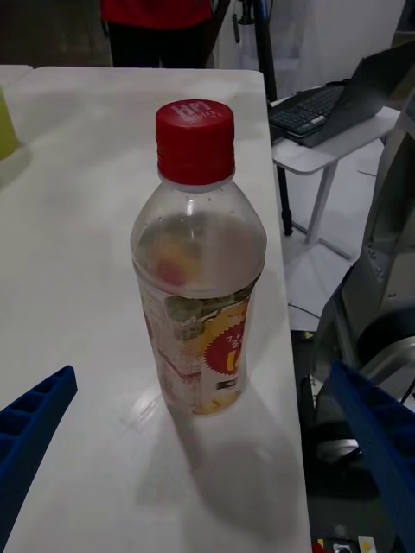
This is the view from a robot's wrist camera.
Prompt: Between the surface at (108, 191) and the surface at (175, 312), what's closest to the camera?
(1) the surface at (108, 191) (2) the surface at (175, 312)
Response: (2) the surface at (175, 312)

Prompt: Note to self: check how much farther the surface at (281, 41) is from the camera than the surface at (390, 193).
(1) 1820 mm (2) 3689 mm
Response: (1) 1820 mm

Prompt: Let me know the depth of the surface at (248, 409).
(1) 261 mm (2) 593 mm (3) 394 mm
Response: (1) 261 mm

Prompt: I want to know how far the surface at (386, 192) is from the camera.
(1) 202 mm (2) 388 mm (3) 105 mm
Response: (2) 388 mm

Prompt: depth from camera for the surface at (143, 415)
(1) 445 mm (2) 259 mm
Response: (2) 259 mm

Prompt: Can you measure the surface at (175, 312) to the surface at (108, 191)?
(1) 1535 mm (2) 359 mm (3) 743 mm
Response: (2) 359 mm

